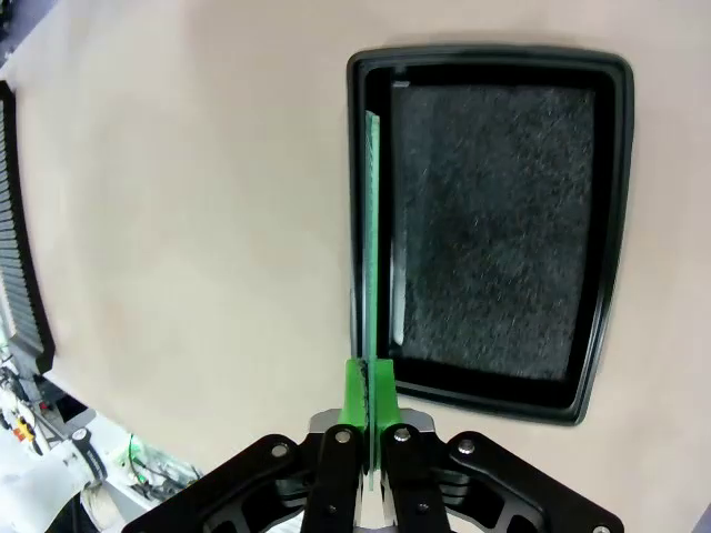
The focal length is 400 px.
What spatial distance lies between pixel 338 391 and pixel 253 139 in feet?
0.624

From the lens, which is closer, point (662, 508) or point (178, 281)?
point (662, 508)

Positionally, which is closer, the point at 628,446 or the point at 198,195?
the point at 628,446

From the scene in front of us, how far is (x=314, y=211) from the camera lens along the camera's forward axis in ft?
0.827

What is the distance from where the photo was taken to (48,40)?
34.0cm

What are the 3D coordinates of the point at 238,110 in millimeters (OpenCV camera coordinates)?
(-82, -113, 254)

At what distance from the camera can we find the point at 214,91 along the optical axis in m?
0.257

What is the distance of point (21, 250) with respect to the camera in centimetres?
46.7

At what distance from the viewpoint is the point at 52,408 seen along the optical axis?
5.500 feet

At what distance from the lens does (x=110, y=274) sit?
380 millimetres

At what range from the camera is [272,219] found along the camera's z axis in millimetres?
268

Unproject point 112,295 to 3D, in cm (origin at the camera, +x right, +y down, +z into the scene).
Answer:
(-27.3, 2.5, 39.0)

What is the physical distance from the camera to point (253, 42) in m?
0.233

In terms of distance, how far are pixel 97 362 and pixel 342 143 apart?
0.463 m

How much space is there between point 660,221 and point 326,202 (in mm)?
197

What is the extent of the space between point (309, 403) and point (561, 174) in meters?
0.242

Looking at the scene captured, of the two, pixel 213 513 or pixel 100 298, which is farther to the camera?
pixel 100 298
